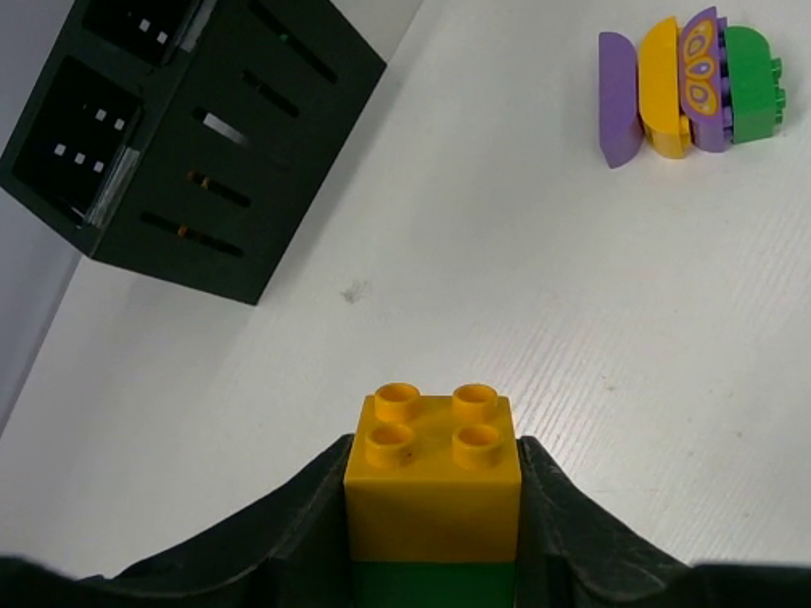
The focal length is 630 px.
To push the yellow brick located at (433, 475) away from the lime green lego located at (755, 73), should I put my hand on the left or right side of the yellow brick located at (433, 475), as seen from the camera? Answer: right
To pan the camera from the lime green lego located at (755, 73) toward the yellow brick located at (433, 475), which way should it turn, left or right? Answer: left
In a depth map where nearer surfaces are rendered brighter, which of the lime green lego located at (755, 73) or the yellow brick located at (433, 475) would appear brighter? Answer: the yellow brick
